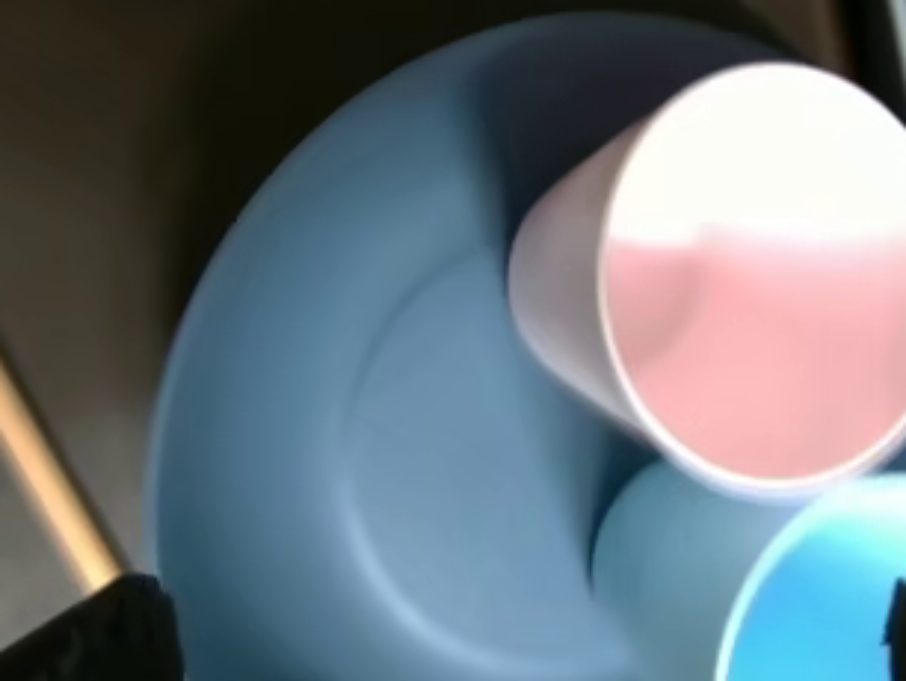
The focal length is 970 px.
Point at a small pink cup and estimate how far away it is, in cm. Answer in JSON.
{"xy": [806, 380], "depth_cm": 18.7}
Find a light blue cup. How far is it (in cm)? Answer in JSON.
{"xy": [741, 587], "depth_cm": 16.9}
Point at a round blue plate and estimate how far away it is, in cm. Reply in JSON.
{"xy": [386, 475], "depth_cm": 23.3}
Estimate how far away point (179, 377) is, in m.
0.175
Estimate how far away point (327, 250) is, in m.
0.212
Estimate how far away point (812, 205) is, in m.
0.189
